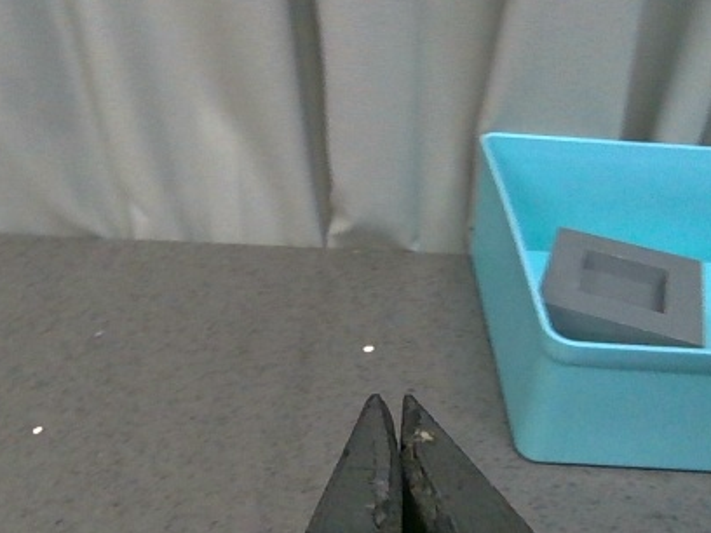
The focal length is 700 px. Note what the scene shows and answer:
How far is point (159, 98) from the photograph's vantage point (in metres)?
0.522

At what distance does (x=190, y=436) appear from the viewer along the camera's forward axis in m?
0.408

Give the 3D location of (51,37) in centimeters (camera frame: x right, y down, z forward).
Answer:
(-22.0, -16.6, 49.5)

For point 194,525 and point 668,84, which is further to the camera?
point 668,84

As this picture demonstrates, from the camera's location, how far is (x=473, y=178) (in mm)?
561

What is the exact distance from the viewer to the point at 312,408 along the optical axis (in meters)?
0.435

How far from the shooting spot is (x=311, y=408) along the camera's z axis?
0.435m

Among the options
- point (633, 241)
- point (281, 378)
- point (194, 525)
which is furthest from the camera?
point (633, 241)

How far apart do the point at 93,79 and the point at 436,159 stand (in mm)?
269

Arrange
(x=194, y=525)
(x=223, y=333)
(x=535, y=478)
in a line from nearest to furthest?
(x=194, y=525) < (x=535, y=478) < (x=223, y=333)

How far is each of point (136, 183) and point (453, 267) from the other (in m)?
0.267

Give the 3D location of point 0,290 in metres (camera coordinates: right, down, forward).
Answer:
(-0.269, 0.018, 0.511)

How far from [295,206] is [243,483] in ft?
0.813

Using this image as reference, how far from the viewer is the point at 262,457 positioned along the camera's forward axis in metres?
0.400

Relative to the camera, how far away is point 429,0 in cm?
48.5

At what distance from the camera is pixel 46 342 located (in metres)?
0.467

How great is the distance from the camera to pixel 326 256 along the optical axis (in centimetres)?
57.9

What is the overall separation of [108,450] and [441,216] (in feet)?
1.068

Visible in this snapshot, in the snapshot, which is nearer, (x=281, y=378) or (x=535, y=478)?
(x=535, y=478)

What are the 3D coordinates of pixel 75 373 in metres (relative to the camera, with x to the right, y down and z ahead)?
(-0.184, 0.070, 0.444)

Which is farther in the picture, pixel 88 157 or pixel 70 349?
pixel 88 157

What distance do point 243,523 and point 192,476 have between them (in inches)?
1.69
